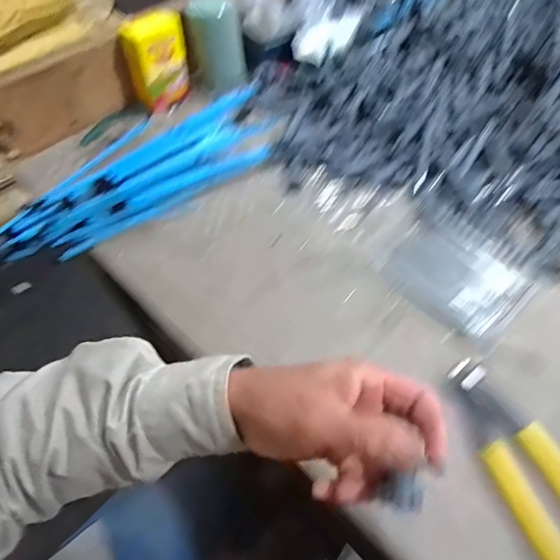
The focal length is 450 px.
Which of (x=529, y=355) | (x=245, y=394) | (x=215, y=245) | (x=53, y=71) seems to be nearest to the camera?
(x=245, y=394)

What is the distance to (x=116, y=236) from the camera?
1.578 ft

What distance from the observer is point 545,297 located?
1.336 ft

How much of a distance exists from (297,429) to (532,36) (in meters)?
0.534

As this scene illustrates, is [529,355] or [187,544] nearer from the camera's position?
[529,355]

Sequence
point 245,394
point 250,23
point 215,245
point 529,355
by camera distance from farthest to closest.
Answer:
point 250,23, point 215,245, point 529,355, point 245,394

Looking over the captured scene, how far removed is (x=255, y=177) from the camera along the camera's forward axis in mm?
525

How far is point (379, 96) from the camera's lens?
1.797ft

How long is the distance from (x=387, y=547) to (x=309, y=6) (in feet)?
2.111

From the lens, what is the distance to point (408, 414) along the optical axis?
252 mm

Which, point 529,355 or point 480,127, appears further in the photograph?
point 480,127

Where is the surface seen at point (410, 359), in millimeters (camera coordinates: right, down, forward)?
(113, 68, 384)

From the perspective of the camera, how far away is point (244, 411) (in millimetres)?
256

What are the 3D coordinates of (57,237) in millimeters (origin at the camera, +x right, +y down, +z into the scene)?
(-229, -44, 470)

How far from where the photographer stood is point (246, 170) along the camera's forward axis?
20.70 inches

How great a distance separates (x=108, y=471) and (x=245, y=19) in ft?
1.937

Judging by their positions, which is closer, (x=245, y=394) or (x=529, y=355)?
(x=245, y=394)

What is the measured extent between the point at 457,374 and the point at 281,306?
16.9 centimetres

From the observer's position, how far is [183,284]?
17.76 inches

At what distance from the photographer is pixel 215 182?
52.1 centimetres

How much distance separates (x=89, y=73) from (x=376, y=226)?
16.07 inches

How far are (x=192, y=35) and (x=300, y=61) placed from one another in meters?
0.145

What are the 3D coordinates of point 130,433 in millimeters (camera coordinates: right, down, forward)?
(-90, 93, 276)
